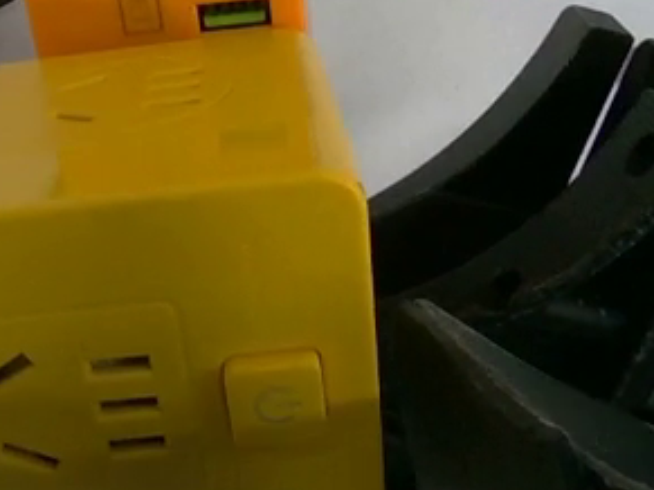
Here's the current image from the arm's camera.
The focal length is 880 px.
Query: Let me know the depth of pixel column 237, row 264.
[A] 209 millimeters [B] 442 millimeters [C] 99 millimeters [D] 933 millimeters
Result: [C]
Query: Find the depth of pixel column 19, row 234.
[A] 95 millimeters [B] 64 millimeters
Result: [A]
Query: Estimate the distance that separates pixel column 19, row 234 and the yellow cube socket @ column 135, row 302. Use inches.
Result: 0.6 inches
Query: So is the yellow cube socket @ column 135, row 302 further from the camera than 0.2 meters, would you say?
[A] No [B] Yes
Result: [A]
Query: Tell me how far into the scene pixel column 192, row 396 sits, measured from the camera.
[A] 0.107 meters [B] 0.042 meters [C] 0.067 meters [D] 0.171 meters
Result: [A]
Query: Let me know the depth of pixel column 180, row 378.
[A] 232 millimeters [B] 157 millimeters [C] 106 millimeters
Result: [C]
